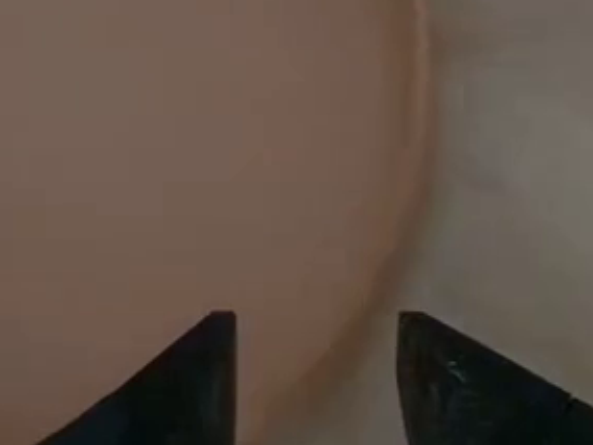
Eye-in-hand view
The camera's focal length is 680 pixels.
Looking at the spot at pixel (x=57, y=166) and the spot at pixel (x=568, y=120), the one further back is the spot at pixel (x=57, y=166).
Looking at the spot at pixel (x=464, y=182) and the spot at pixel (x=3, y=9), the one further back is the spot at pixel (x=3, y=9).
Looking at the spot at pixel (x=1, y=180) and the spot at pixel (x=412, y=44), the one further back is the spot at pixel (x=1, y=180).
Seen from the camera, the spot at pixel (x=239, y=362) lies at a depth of 13.7 cm.
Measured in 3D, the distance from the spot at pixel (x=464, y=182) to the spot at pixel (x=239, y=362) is 5.7 cm.
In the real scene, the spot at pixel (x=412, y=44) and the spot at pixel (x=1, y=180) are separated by 10.3 cm, point to point.
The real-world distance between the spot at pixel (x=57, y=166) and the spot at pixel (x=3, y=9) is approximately 5.0 cm.
